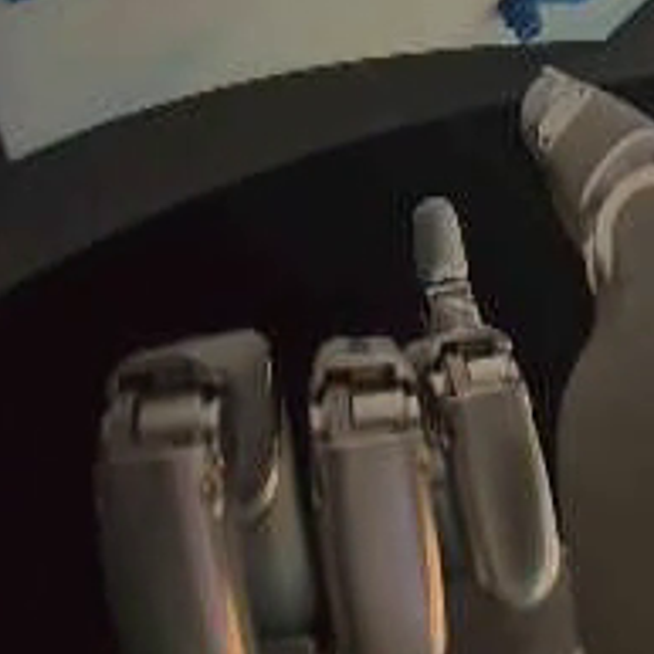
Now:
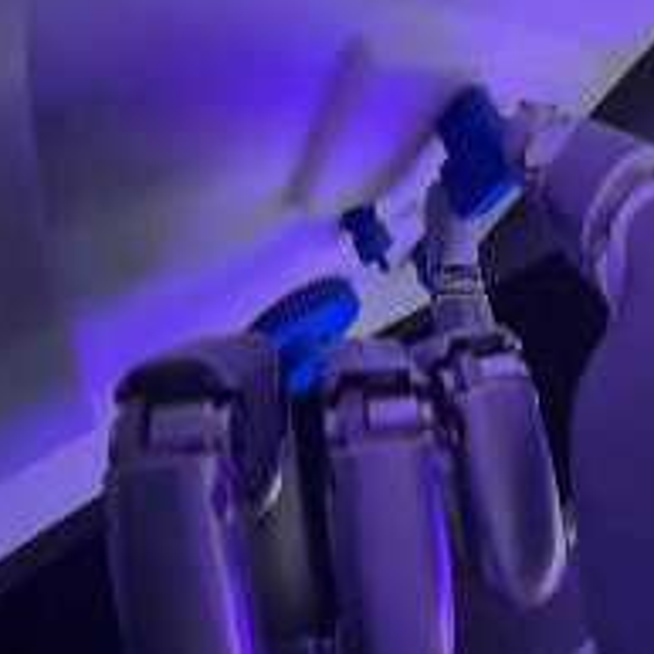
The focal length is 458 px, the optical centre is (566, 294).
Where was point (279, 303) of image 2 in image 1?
out of view
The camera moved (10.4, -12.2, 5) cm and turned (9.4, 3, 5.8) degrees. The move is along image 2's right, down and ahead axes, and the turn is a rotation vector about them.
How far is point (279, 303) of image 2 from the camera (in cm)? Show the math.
In image 1: out of view, so can't triangulate
Depth: about 15.9 cm
